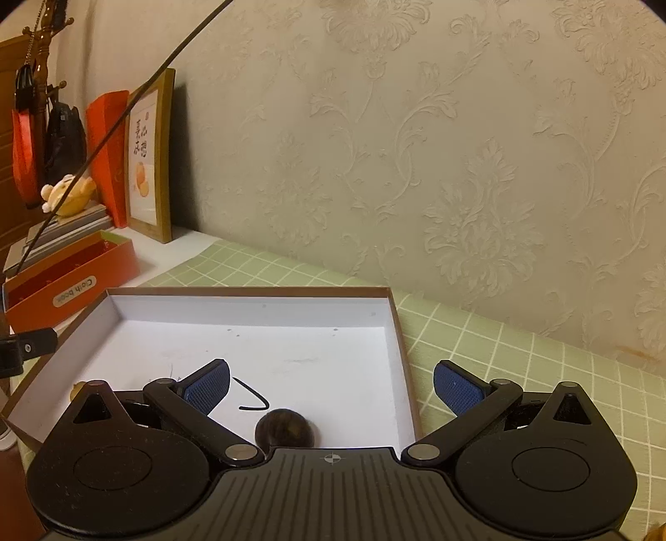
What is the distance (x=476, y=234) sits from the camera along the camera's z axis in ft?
1.000

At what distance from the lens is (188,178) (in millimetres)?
566

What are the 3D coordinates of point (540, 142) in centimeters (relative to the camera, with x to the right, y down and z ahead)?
(19.9, -13.8, 22.2)

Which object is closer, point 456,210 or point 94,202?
point 456,210

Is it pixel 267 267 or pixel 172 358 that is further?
pixel 267 267

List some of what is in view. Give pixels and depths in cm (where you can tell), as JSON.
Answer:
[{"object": "thin black stem", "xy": [265, 403]}, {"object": "dark round fruit", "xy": [284, 430], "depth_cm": 18.4}]

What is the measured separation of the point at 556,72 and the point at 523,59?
0.035 meters

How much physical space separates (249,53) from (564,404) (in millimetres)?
516

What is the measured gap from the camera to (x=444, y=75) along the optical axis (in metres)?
0.246

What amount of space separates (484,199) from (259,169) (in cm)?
32.5

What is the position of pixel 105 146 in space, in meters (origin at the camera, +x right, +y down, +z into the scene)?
(-0.565, -0.356, 0.575)

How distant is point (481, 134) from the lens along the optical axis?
256 mm

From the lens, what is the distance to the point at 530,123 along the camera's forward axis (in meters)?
0.220

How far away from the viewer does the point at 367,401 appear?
230mm

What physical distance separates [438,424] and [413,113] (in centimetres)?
29.7

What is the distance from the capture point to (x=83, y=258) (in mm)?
465

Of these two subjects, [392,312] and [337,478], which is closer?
[337,478]

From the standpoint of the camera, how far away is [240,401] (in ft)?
0.758
